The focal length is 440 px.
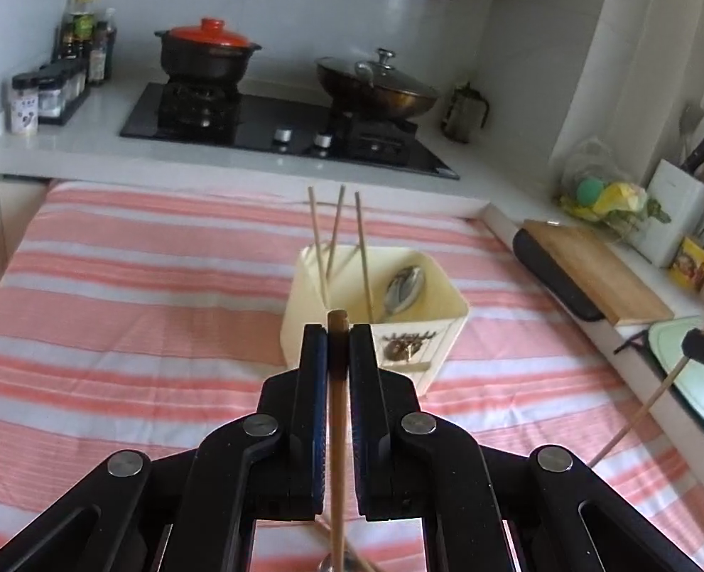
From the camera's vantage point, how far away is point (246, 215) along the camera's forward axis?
712mm

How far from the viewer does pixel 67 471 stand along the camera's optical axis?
11.69 inches

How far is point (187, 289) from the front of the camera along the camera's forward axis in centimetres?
52.9

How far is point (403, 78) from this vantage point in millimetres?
976

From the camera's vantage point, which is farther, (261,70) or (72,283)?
(261,70)

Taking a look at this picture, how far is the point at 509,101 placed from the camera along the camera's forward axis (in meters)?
1.16

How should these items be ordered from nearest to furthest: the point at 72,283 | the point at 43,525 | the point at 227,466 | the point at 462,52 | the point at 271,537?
the point at 43,525, the point at 227,466, the point at 271,537, the point at 72,283, the point at 462,52

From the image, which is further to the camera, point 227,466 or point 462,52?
point 462,52

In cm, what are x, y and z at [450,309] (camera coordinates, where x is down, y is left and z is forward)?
(2.7, -10.7, 46.9)

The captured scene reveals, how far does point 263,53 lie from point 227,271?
2.747ft

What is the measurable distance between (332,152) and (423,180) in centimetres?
20.7

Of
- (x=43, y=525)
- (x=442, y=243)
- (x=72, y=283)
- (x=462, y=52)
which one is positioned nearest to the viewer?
(x=43, y=525)

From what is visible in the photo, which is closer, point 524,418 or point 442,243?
point 524,418

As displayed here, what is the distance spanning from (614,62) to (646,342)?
77.3 centimetres

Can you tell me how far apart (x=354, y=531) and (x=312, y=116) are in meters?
1.00

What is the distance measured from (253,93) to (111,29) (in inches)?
18.26

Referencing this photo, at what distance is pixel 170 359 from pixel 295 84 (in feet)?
3.36

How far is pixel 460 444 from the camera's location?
0.233 ft

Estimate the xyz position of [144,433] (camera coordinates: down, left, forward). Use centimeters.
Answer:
(14.2, 18.8, 35.9)

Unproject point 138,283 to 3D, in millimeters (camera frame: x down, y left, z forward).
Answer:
(3, 267, 507)

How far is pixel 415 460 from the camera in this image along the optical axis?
2.87 inches

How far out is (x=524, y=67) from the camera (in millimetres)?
1092

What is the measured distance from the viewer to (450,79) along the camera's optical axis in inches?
52.14
